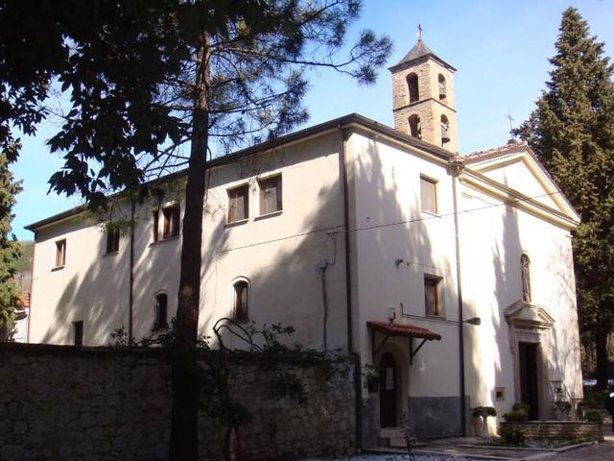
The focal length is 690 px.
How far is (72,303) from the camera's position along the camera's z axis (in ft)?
80.7

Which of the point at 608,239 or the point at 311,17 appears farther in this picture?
the point at 608,239

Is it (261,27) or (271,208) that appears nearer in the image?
(261,27)

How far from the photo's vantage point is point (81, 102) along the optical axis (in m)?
6.74

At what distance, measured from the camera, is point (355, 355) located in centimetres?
1534

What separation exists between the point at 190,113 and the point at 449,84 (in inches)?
612

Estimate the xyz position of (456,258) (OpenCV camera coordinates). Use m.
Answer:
(4.15, 0.79, 19.09)

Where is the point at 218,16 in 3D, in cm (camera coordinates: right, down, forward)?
(-71, -171, 551)

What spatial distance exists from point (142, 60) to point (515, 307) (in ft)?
56.2

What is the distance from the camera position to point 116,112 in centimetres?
644

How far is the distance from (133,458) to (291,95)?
21.3 feet

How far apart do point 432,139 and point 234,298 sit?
8.97 m

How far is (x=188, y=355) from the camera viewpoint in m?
10.7

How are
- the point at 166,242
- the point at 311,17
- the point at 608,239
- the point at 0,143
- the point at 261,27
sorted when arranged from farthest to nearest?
the point at 608,239, the point at 166,242, the point at 311,17, the point at 0,143, the point at 261,27

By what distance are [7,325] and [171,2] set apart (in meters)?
21.8

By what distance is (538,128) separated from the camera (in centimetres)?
3125

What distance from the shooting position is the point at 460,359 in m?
18.3

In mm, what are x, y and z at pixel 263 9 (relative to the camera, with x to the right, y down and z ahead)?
(-388, -1966, 6109)

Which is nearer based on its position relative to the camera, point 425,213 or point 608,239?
point 425,213

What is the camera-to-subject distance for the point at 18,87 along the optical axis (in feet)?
22.5

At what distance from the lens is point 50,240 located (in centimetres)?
2658

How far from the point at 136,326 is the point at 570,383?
590 inches

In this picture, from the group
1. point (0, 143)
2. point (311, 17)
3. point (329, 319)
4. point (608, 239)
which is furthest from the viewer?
point (608, 239)
